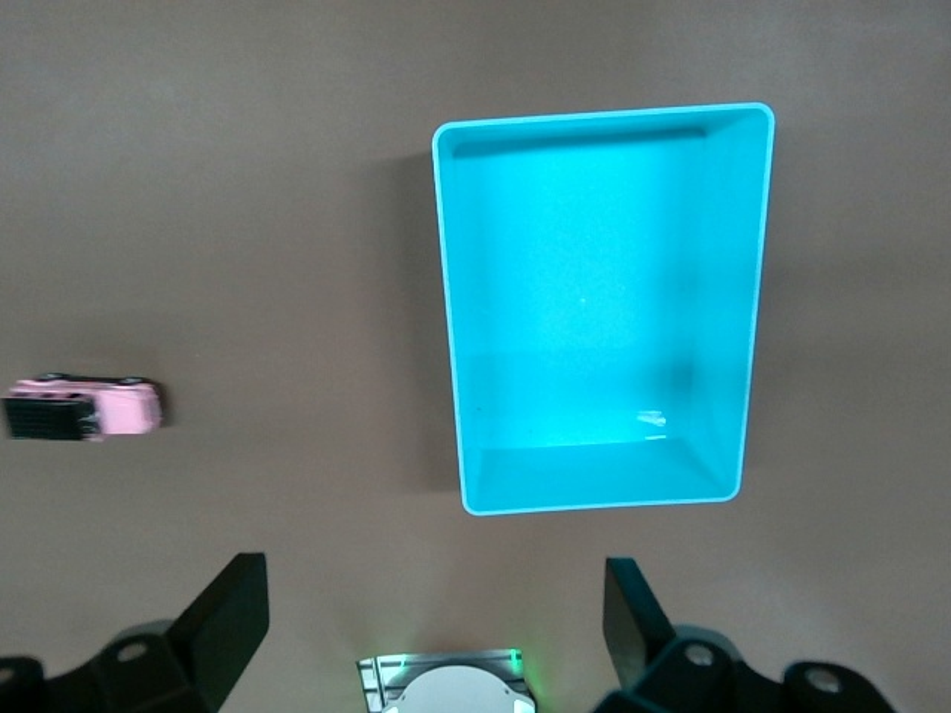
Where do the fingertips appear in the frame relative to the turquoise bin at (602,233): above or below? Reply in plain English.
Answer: The fingertips appear below the turquoise bin at (602,233) in the frame.
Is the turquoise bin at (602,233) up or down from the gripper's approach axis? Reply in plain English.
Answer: For pointing at the turquoise bin at (602,233), the required vertical shift in the end effector's frame is up.
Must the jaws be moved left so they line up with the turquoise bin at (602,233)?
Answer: No
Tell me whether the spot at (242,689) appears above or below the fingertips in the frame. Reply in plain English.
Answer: The spot at (242,689) appears below the fingertips in the frame.
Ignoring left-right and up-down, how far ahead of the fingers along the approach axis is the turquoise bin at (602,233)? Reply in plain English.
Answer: The forward offset of the turquoise bin at (602,233) from the gripper's fingertips along the gripper's pointing direction is 0.372 m.
